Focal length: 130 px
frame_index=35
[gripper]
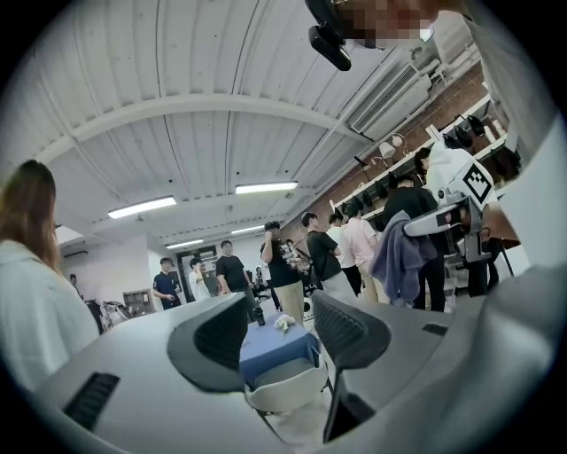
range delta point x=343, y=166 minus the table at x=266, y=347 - 2.00 m
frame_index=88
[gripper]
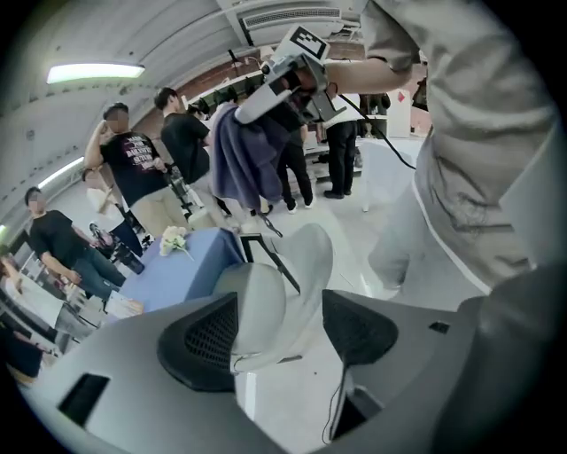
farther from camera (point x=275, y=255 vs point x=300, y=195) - point x=300, y=195
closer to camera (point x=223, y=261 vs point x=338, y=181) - point x=223, y=261
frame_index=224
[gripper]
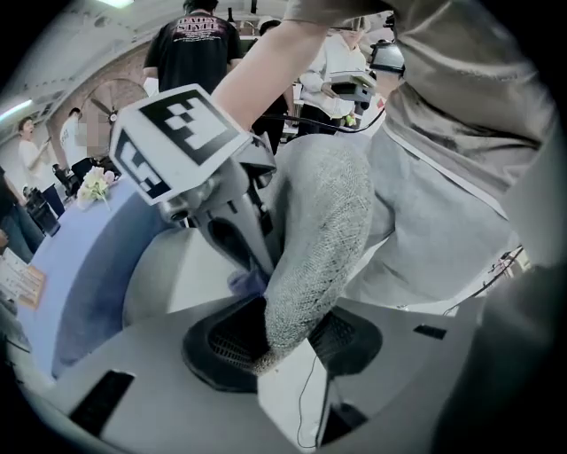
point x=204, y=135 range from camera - 0.07 m
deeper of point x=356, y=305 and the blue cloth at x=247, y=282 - the blue cloth at x=247, y=282
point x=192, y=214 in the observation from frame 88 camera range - 1.54 m
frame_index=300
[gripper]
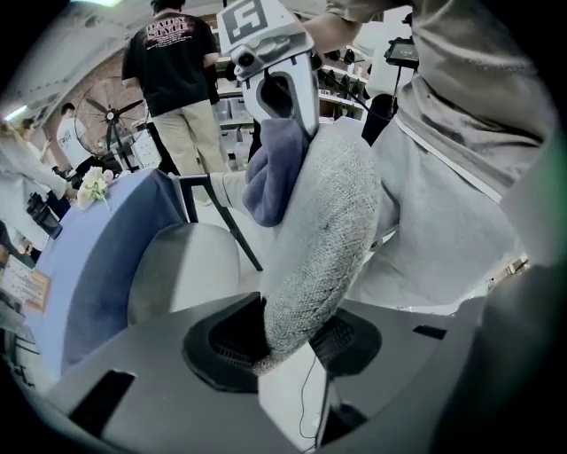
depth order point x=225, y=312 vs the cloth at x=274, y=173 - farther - the cloth at x=274, y=173
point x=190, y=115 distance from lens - 0.80 m
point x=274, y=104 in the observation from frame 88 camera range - 0.13 m
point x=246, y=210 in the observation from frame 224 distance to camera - 0.11 m
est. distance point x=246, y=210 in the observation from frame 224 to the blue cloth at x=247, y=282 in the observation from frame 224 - 0.09 m
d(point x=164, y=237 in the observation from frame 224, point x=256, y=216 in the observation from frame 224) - 0.54 m
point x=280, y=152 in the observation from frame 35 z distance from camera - 2.10 m
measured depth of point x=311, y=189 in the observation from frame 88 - 1.65 m
